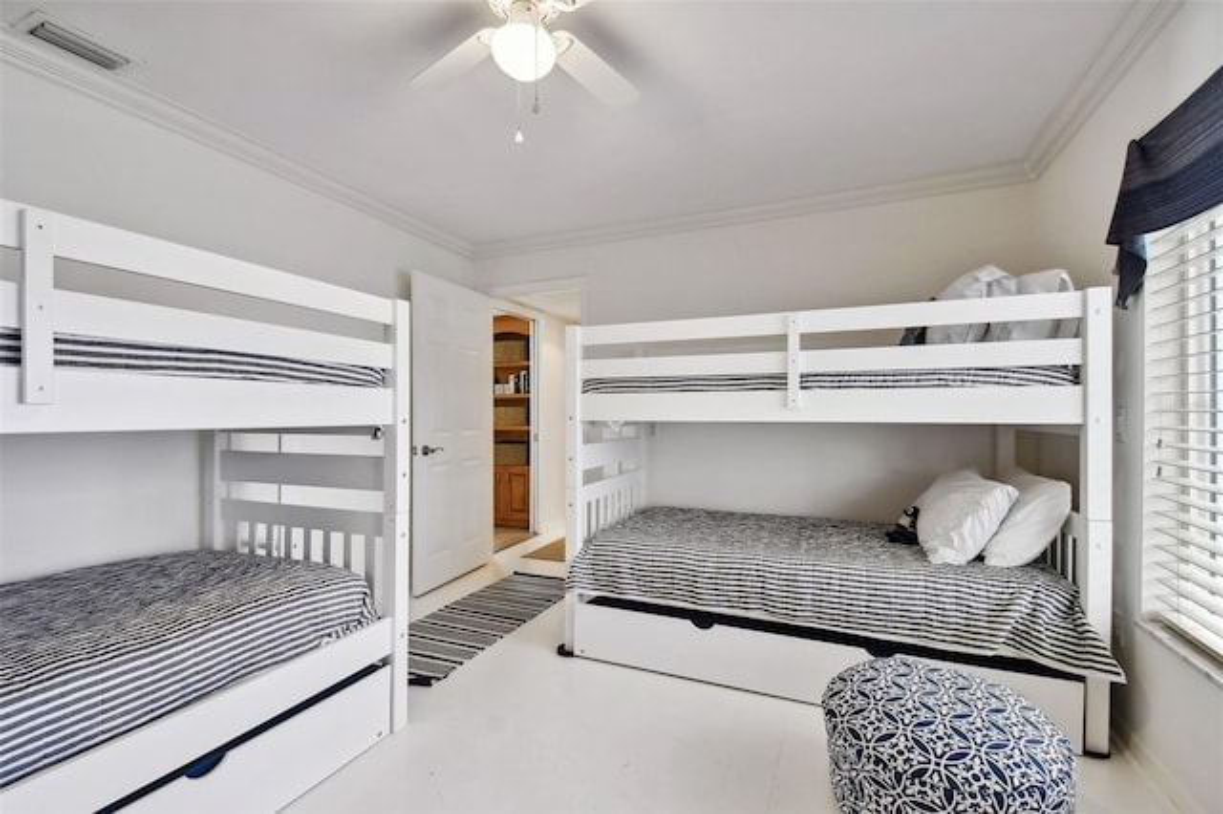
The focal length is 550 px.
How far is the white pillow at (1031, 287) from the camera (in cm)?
207.2
